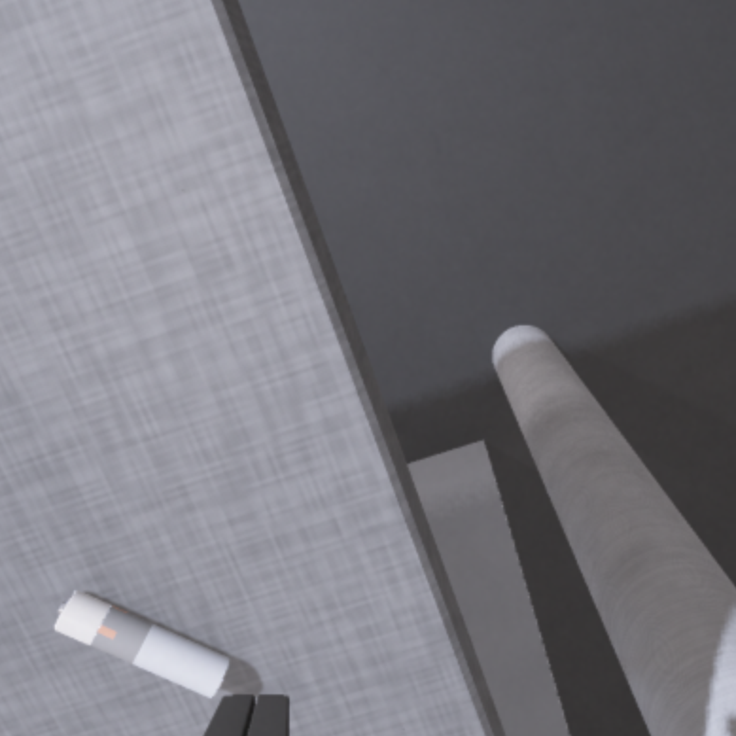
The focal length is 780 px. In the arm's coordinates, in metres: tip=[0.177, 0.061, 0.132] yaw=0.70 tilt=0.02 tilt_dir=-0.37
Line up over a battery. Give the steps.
Battery: at (142, 644)
Going straight down, the gripper lands at: (300, 520)
Gap right in the image ≈ -0.040 m
Gap up in the image ≈ -0.029 m
Image right, in the arm's axes = (cos(yaw), sin(yaw)) = (cos(0.70), sin(0.70)) = (0.765, 0.644)
Image up, in the arm's axes = (-sin(yaw), cos(yaw)) = (-0.644, 0.765)
Move = gap right × image right + gap up × image up = -0.040 × (0.765, 0.644) + (-0.029) × (-0.644, 0.765) = (-0.012, -0.048) m
Goal = tip + move = (0.177, 0.061) + (-0.012, -0.048) = (0.165, 0.013) m
Distance to move = √((-0.012)² + (-0.048)²) = 0.049 m
Lined up before the move (within 0.02 m)? 0.049 ≥ 0.02, so no
